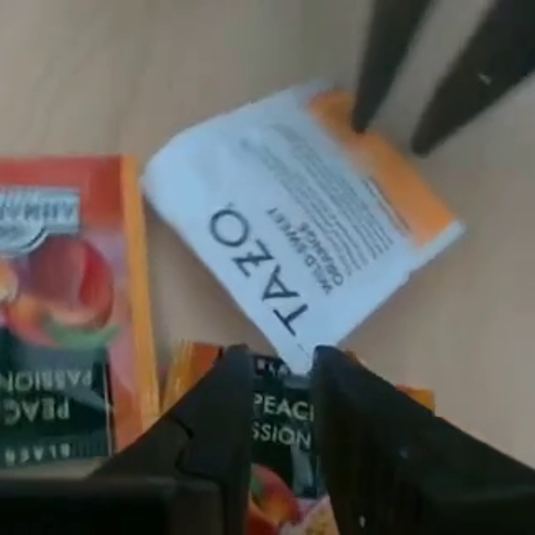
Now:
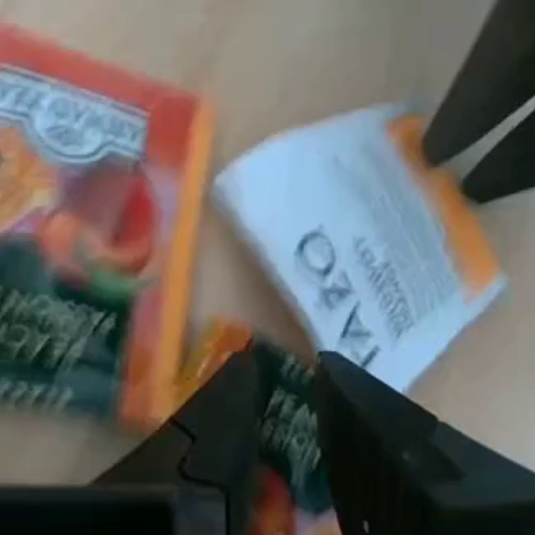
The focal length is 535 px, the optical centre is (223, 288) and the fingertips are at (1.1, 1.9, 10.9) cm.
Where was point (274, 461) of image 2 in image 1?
[266, 458]
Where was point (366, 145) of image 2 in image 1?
[278, 124]
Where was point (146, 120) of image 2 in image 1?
[78, 194]
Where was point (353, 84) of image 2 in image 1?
[264, 78]
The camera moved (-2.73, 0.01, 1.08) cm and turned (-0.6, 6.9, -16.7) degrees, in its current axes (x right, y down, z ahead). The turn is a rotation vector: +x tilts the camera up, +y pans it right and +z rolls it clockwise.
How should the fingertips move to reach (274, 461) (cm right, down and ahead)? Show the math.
Match in image 1: (266, 458)
Lens distortion: small
Without the rotation = (266, 458) rotated by (0.6, -6.9, 16.7) degrees = (152, 448)
Disparity in x = 152 - 274 = -122 px
Pixels from centre = 152 - 223 = -71 px
Depth = (focal length * move right - pixels from centre * move ahead) / disparity = (535 * (-2.73) - (-71) * 1.08) / (-122) = (-1460.55 - (-76.68)) / (-122) = -1383.87 / (-122) = 11.3 cm
Right of the camera = (x - centre x) * depth / focal length = (274 - 223) * 11.3 / 535 = 1.1 cm
Down from the camera = (y - centre y) * depth / focal length = (461 - 288) * 11.3 / 535 = 3.7 cm
From the fingertips = (right, down, depth) - fingertips = (1.1, 3.7, 11.3) - (1.1, 1.9, 10.9) = (0.0, 1.8, 0.4) cm
If I closed now, would that point be between the fingertips? no
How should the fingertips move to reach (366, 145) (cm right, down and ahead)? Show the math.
Match in image 1: (278, 124)
Lens distortion: small
Without the rotation = (278, 124) rotated by (0.6, -6.9, 16.7) degrees = (260, 133)
Disparity in x = 260 - 366 = -106 px
Pixels from centre = 260 - 223 = 37 px
Depth = (focal length * move right - pixels from centre * move ahead) / disparity = (535 * (-2.73) - 37 * 1.08) / (-106) = (-1460.55 - 39.96) / (-106) = -1500.51 / (-106) = 14.2 cm
Right of the camera = (x - centre x) * depth / focal length = (366 - 223) * 14.2 / 535 = 3.8 cm
Down from the camera = (y - centre y) * depth / focal length = (145 - 288) * 14.2 / 535 = -3.8 cm
From the fingertips = (right, down, depth) - fingertips = (3.8, -3.8, 14.2) - (1.1, 1.9, 10.9) = (2.7, -5.7, 3.3) cm
If I closed now, would that point be between the fingertips? no
